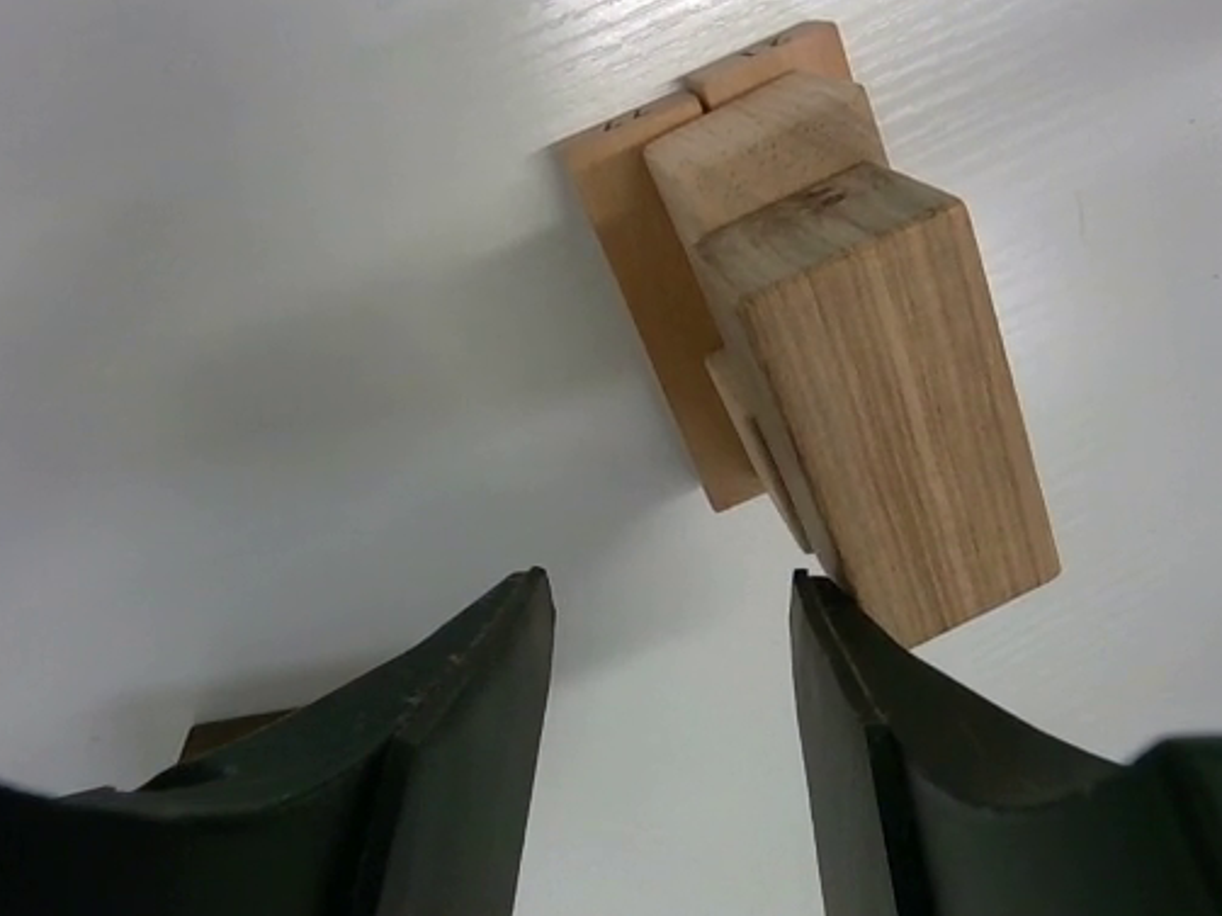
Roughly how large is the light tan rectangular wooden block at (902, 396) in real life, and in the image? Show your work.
True size ~ 6.3 cm
Edge pixels: (807, 191), (999, 603)
Size in pixels = sqrt((999 - 807)**2 + (603 - 191)**2) = 455 px
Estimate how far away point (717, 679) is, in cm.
22.3
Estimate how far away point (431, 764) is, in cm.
8.8
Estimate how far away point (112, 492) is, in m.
0.172
